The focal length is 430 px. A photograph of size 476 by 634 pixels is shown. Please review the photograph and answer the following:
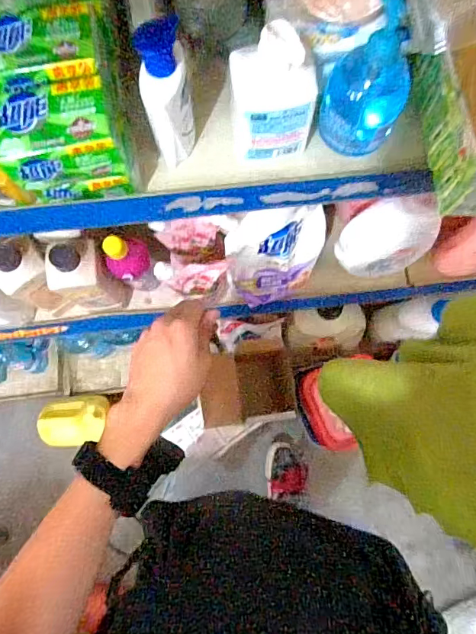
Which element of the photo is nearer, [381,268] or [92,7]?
[92,7]

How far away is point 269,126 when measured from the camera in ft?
1.439

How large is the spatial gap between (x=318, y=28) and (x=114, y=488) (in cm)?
50.1

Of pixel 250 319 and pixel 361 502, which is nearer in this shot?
pixel 250 319

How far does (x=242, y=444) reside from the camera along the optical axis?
133.6 cm

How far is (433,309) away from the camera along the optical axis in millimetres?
1063

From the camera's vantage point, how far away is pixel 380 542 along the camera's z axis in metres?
0.525

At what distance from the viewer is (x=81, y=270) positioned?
66.6 centimetres

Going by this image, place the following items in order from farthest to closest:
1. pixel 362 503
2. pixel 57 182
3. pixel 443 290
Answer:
pixel 362 503, pixel 443 290, pixel 57 182

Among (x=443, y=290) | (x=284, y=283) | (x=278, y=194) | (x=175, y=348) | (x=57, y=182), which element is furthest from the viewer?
(x=443, y=290)

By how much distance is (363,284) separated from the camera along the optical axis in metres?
0.839

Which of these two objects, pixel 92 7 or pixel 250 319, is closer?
pixel 92 7

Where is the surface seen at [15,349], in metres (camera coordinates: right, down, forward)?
(-0.622, 0.091, 1.210)

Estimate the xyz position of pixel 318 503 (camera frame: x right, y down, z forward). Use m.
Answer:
(0.243, 0.561, 1.311)

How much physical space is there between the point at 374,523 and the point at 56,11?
1381mm

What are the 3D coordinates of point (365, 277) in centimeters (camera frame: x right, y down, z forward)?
(24.5, -7.6, 82.3)

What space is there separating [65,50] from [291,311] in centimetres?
77.0

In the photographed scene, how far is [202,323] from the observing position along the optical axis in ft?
1.405

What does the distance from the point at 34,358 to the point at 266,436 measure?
0.725 meters

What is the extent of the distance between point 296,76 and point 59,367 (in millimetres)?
1128

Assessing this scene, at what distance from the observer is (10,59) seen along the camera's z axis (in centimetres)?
39.4

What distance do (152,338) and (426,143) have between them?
36.7cm

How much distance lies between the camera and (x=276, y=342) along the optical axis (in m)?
1.108
